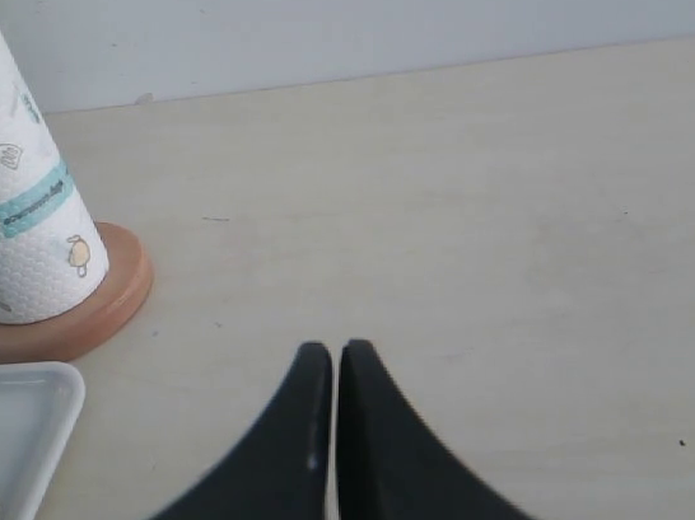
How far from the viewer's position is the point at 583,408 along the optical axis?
0.310m

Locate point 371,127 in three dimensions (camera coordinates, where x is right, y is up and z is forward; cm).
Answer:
(2.1, 12.0, 56.1)

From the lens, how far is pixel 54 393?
35.6 centimetres

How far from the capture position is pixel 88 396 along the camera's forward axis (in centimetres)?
35.6

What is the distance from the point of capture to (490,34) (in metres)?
0.617

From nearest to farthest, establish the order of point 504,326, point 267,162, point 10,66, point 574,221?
point 10,66
point 504,326
point 574,221
point 267,162

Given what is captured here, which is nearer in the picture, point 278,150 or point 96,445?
point 96,445

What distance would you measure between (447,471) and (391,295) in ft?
1.017

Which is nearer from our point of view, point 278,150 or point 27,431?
point 27,431

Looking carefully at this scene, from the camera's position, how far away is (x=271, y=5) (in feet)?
1.948

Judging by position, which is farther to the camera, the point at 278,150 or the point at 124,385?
the point at 278,150

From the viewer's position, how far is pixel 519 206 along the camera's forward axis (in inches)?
17.38

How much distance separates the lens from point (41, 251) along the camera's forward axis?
1.152 ft

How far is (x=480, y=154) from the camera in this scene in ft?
1.646

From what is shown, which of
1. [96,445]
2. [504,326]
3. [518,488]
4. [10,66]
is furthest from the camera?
[504,326]

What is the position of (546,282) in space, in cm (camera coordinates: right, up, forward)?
(11.9, -1.3, 37.9)

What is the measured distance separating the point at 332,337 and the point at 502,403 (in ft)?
0.332

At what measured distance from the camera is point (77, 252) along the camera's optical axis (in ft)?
1.220

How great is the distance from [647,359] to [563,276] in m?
0.071

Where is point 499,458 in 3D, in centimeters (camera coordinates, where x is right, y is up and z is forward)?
(6.9, -9.0, 29.6)

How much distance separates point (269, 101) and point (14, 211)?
0.344 m

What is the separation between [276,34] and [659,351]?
454 mm

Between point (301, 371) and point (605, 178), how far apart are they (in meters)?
0.408
